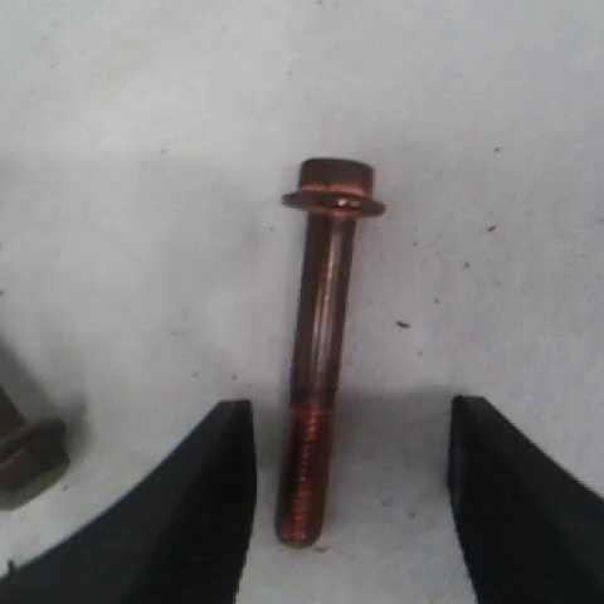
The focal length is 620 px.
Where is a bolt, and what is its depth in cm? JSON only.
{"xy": [324, 354], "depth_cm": 12.6}
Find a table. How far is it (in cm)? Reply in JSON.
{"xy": [569, 189], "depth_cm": 13.6}
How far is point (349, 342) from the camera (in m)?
0.137
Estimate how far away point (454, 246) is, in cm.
13.6
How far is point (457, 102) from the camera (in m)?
0.139
